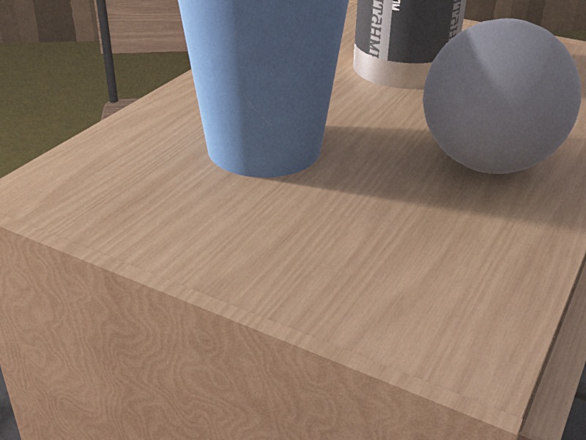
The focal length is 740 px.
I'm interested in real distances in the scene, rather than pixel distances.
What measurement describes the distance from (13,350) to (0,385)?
510 mm

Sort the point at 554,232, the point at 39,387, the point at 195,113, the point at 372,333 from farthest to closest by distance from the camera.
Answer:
the point at 195,113 → the point at 39,387 → the point at 554,232 → the point at 372,333

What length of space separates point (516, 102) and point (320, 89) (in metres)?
0.080

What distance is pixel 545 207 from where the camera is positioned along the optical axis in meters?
0.314

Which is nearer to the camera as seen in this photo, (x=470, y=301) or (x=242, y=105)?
(x=470, y=301)

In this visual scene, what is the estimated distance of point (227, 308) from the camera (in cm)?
25.6

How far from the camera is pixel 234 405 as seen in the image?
27.5 cm

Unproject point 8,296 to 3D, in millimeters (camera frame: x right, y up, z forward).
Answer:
(-122, -33, 318)

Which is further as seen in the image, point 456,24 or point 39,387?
point 456,24

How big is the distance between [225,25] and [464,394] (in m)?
0.161

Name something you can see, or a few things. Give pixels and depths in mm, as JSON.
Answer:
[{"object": "ball", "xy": [502, 96], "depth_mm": 293}]

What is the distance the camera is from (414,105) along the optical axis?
395 mm

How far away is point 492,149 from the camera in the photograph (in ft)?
1.000

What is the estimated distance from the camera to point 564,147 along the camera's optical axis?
14.10 inches

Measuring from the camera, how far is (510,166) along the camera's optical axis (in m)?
0.314

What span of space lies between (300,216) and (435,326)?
3.14 inches

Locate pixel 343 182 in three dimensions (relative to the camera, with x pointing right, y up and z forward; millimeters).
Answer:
(23, 16, 327)

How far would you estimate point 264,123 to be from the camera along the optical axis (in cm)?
31.1
